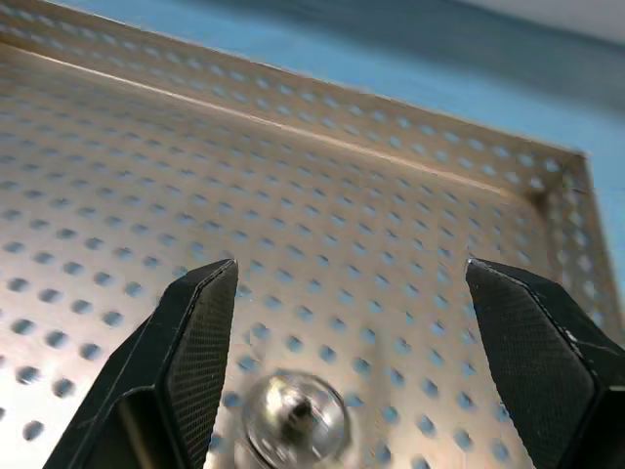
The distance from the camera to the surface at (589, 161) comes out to two hundred one millimetres.
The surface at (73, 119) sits two hundred twenty millimetres from the camera.
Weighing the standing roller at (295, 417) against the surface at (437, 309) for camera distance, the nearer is the standing roller at (295, 417).
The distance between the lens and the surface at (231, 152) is two hundred twenty-one millimetres.
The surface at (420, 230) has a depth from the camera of two hundred four millimetres.
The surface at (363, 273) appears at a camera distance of one hundred eighty-three millimetres.
